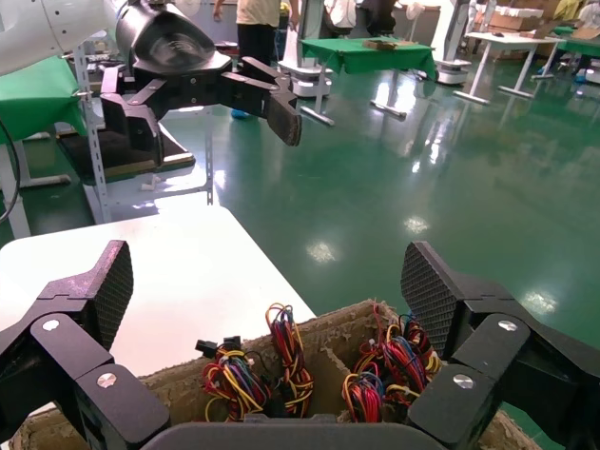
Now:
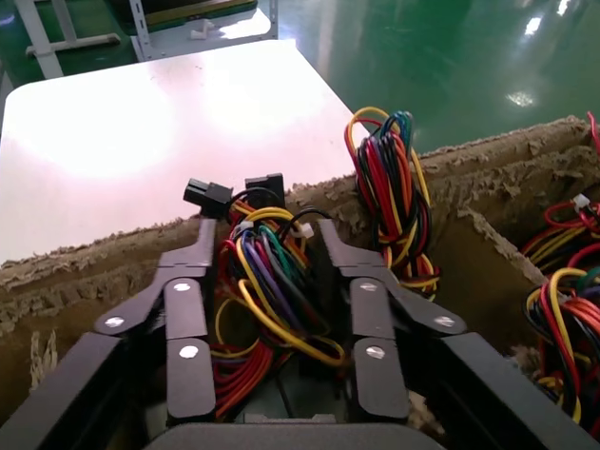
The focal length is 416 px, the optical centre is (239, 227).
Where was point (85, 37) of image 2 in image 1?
[38, 177]
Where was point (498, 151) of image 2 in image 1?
[336, 318]
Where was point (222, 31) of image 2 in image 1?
[167, 184]
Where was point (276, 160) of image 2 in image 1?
[221, 302]
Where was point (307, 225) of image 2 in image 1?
[251, 359]
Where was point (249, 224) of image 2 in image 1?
[226, 357]
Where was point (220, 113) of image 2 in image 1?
[177, 266]
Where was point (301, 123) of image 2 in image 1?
[238, 273]
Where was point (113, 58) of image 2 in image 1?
[65, 196]
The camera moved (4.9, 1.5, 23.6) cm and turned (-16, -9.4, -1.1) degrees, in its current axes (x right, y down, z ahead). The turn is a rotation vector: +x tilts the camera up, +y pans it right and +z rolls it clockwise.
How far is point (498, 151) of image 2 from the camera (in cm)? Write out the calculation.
In image 1: (336, 318)
Lens distortion: small
Corrected for the turn = (336, 318) rotated by (16, 9.4, 1.1) degrees = (408, 204)
Parallax in x = 408 - 498 = -90 px
Pixels from centre = 408 - 239 = 169 px
Depth = (focal length * move right - pixels from centre * move ahead) / parallax = (416 * 4.9 - 169 * 23.6) / (-90) = (2038.4 - 3988.4) / (-90) = -1950 / (-90) = 21.7 cm
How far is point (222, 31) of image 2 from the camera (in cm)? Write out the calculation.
In image 1: (167, 184)
Lens distortion: small
Corrected for the turn = (167, 184) rotated by (16, 9.4, 1.1) degrees = (236, 60)
Parallax in y = 60 - 31 = 29 px
Pixels from centre = 60 - 227 = -167 px
Depth = (focal length * move down - pixels from centre * move ahead) / parallax = (416 * 1.5 - (-167) * 23.6) / 29 = (624 - (-3941.2)) / 29 = 4565.2 / 29 = 157.4 cm
